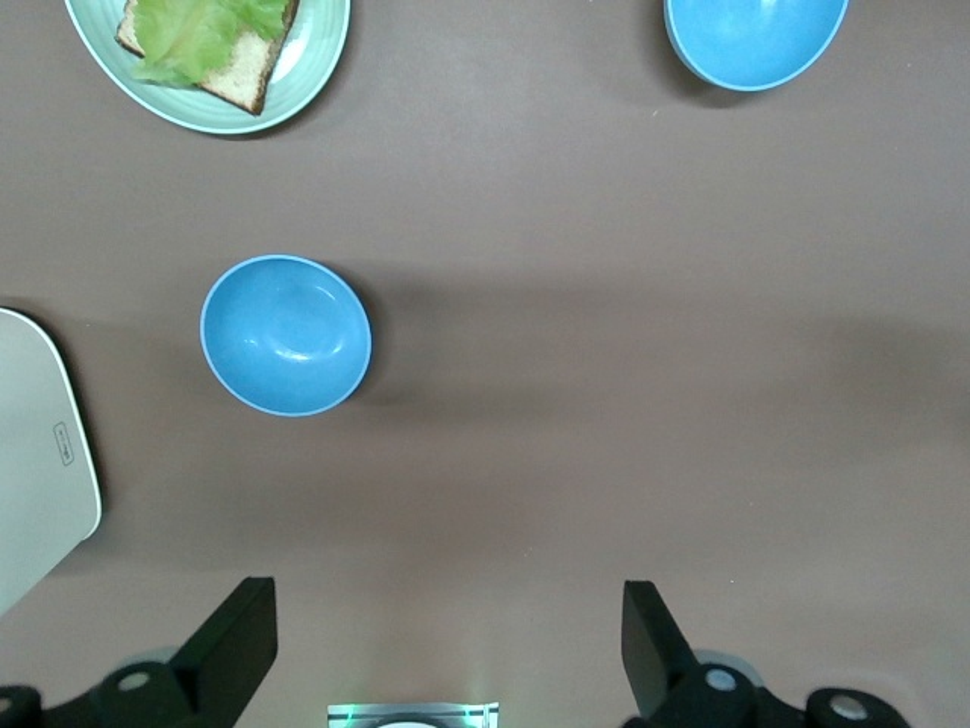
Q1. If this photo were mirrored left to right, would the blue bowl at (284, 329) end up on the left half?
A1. no

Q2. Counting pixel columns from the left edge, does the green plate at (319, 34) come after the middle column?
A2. no

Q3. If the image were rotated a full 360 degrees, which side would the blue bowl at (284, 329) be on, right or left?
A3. left

